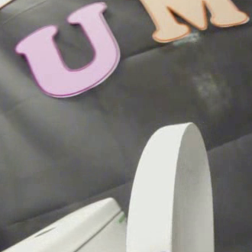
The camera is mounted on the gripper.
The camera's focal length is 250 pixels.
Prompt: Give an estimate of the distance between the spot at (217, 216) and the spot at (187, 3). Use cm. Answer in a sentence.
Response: From the spot at (217, 216) to the spot at (187, 3) it is 73.3 centimetres.

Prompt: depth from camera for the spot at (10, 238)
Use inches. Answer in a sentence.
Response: Seen from the camera, the spot at (10, 238) lies at a depth of 24.2 inches.

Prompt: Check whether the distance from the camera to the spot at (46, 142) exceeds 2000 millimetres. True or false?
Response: False.

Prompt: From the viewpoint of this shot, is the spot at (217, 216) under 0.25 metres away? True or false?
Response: False.

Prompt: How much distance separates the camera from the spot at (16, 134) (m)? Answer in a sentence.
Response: The estimated depth of the spot at (16, 134) from the camera is 0.693 metres.

